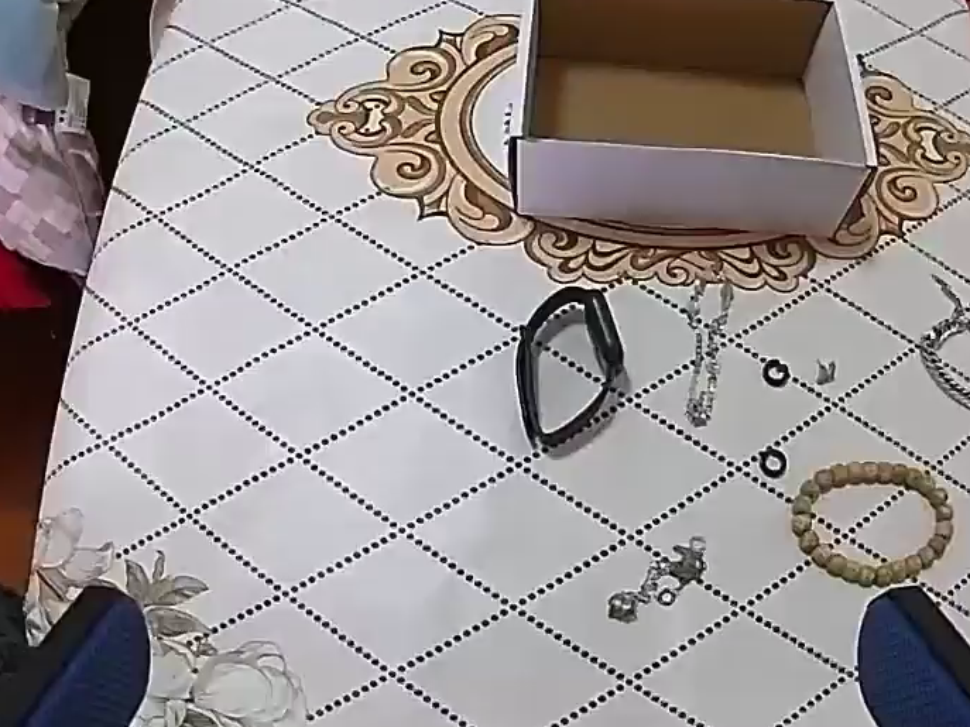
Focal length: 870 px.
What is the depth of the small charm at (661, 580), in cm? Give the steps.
Physical span ≈ 5.4 cm
Edges: (620, 620), (704, 540)
Span in the image = sqrt((704 - 620)^2 + (620 - 540)^2) = 116 px
Distance = focal length * physical span / span in the image = 870 * 5.4 / 116 = 40.5 cm
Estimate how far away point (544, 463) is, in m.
0.411
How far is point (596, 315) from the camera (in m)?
0.422
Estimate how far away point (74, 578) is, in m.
0.387
